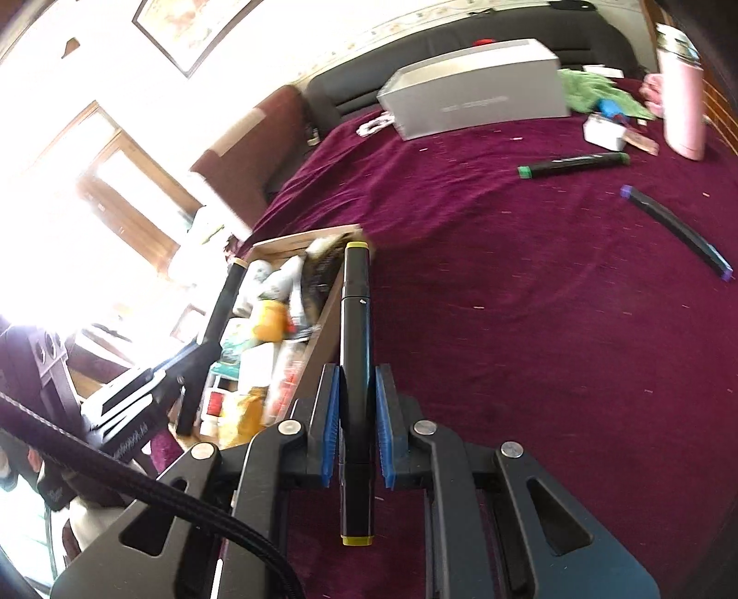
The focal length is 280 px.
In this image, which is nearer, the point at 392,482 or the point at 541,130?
the point at 392,482

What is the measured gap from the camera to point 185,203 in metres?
2.730

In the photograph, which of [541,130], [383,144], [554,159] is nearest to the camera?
[554,159]

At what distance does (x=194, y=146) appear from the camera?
7.077ft

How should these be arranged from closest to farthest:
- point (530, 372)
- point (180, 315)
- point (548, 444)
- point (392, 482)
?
point (392, 482)
point (548, 444)
point (530, 372)
point (180, 315)

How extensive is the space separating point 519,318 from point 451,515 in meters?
0.180

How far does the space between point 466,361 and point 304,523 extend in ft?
0.619

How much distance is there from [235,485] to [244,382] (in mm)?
226

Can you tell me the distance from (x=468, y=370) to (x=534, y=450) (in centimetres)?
7.9

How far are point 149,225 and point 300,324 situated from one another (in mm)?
3120

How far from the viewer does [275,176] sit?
4.586ft

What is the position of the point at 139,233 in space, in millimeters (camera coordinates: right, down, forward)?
(-2266, -735, 2293)

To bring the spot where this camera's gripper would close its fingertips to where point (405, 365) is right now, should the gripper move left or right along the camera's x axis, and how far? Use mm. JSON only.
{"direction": "right", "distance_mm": 40}

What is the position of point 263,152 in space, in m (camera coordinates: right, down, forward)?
(-0.495, -0.818, 1.330)

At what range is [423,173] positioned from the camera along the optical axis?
1.145 feet

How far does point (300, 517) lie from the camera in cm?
18.8

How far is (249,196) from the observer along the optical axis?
1324 mm

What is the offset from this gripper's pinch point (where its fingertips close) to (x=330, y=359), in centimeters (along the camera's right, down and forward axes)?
(-2.4, 1.6, 13.3)

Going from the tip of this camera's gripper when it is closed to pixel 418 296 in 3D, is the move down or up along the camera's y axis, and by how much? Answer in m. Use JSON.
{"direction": "up", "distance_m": 0.042}

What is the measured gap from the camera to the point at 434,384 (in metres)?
0.201

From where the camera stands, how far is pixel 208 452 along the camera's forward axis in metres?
0.063

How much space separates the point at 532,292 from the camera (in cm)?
19.3

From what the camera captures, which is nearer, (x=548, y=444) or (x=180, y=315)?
(x=548, y=444)

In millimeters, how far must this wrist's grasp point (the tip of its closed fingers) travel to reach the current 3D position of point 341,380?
18

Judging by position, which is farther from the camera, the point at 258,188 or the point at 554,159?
the point at 258,188

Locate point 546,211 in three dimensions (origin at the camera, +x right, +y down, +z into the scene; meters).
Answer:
(0.185, -0.089, 0.219)

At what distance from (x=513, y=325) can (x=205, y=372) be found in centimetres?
23.5
